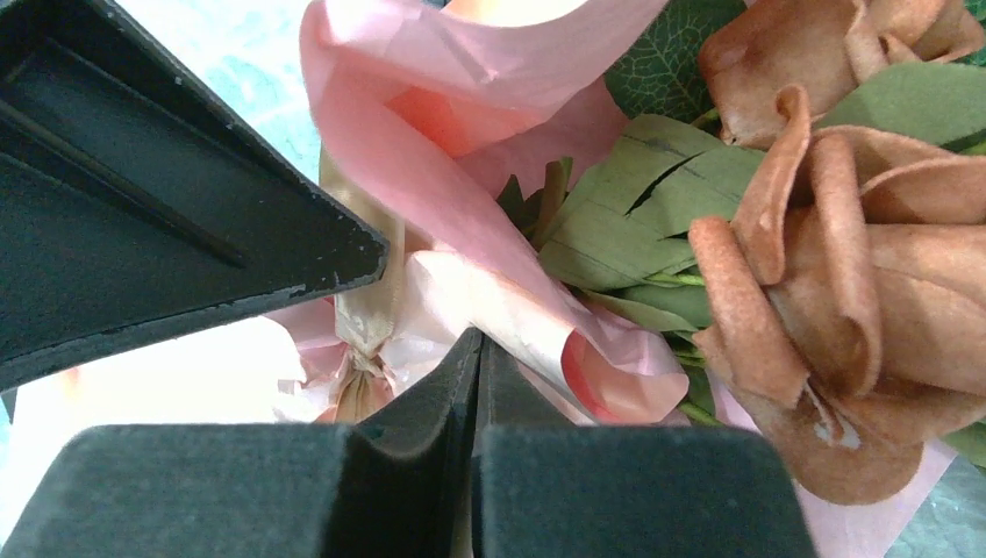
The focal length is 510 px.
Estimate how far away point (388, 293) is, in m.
0.140
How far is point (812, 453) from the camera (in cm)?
8.9
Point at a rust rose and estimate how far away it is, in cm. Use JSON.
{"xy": [843, 262], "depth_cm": 8.0}
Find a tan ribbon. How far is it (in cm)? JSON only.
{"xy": [368, 305], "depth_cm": 14.4}
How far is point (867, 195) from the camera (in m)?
0.088
